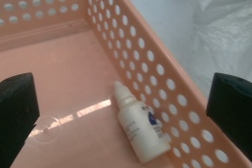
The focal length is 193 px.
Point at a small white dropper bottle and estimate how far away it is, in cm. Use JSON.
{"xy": [138, 124], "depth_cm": 17.1}
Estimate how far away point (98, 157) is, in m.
0.181
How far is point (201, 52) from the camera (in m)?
0.263
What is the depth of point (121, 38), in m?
0.194
